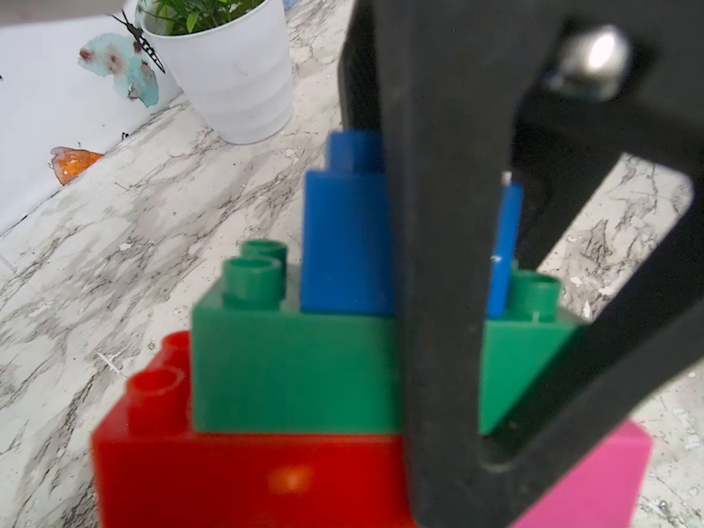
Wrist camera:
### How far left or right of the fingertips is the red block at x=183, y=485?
Left 2.6 cm.

